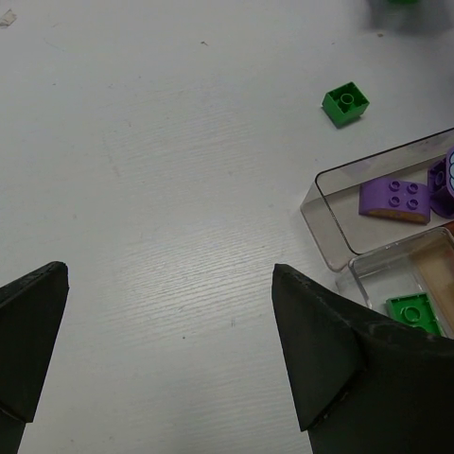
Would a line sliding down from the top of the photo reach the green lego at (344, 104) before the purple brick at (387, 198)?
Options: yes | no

yes

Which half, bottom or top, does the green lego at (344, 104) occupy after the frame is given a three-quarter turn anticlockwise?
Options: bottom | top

bottom

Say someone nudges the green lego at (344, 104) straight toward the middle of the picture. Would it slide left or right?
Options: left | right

left

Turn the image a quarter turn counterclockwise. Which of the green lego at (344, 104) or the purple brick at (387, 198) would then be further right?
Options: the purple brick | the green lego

the purple brick

